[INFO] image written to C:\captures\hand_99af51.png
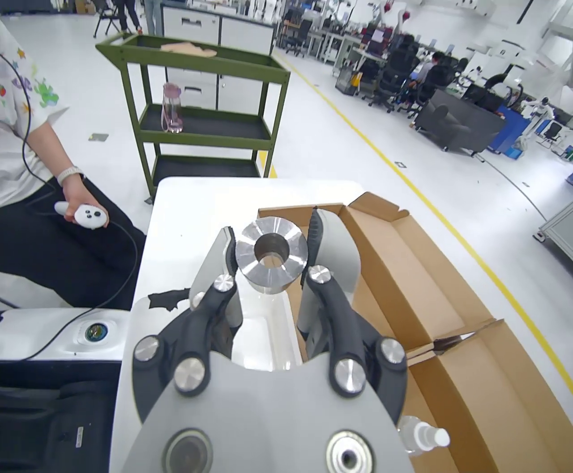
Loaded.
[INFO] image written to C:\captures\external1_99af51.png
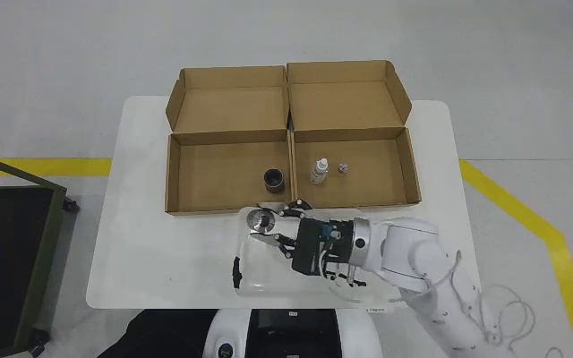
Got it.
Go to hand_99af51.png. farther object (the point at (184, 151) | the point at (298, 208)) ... the point at (184, 151)
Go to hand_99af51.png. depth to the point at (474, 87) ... 2.5m
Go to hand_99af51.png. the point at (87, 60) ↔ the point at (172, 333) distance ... 4.3m
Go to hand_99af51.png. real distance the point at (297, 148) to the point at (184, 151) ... 1.0m
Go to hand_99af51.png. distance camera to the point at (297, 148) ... 2.1m
